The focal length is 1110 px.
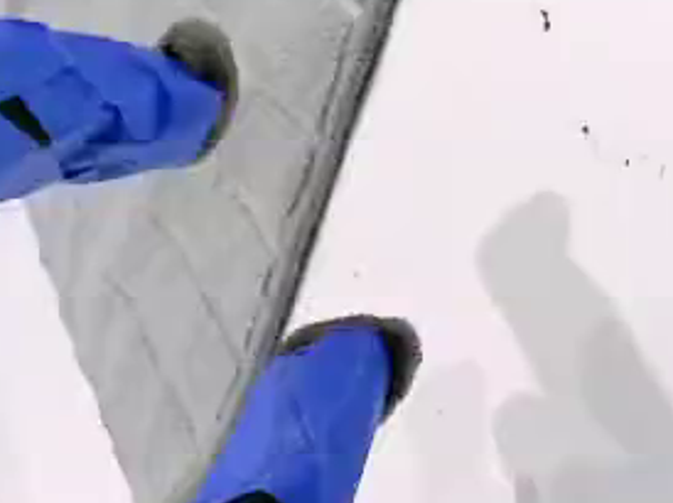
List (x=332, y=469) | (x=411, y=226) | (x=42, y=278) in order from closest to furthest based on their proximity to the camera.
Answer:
1. (x=332, y=469)
2. (x=411, y=226)
3. (x=42, y=278)

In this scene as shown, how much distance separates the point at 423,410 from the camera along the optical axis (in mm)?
169

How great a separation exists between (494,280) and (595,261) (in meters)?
0.021

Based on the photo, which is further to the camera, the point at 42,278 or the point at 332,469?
the point at 42,278

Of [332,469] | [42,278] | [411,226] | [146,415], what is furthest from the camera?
[42,278]

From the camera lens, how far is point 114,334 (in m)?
0.293

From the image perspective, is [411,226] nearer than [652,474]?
No

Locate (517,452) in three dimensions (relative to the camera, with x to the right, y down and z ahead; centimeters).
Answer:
(2.4, 2.7, 14.9)

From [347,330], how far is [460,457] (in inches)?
1.43

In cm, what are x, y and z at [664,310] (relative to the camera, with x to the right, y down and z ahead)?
(3.9, 0.7, 12.9)

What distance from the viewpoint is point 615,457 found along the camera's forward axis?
133 millimetres

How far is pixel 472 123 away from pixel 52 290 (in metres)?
0.215

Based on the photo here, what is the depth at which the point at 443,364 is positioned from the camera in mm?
166

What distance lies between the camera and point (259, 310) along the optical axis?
21.8 cm

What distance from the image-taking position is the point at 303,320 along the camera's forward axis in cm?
20.8

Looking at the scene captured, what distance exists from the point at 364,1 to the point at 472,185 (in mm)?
49

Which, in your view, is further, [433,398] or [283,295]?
[283,295]

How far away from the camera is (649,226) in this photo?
133 mm

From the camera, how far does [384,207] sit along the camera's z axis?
0.613 ft

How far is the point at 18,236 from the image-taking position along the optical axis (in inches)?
15.83

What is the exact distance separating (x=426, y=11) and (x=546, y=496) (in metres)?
0.084

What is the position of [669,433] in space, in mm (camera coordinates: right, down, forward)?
(39, 21, 126)
